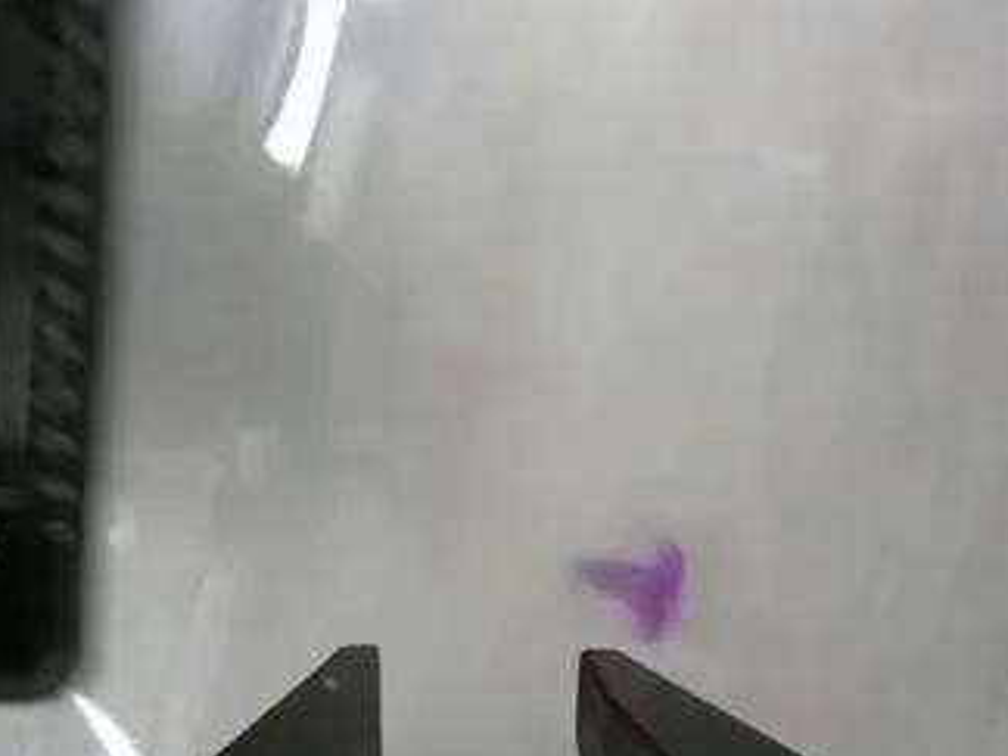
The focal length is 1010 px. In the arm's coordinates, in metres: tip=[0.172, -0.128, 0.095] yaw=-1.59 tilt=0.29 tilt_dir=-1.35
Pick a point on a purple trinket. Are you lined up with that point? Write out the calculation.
Purple trinket: at (639, 583)
Going straight down, the gripper lands at: (302, 473)
Error right in the image ≈ 0.079 m
Error up in the image ≈ -0.031 m
Image right, in the arm's axes = (cos(yaw), sin(yaw)) = (cos(-1.59), sin(-1.59)) = (-0.019, -1.000)
Image up, in the arm's axes = (-sin(yaw), cos(yaw)) = (1.000, -0.019)
Move = error right × image right + error up × image up = 0.079 × (-0.019, -1.000) + (-0.031) × (1.000, -0.019) = (-0.033, -0.078) m
New position = tip + move = (0.172, -0.128) + (-0.033, -0.078) = (0.139, -0.206) m
Length of the move = √((-0.033)² + (-0.078)²) = 0.085 m
Lined up (within 0.02 m)? 0.085 ≥ 0.02, so no
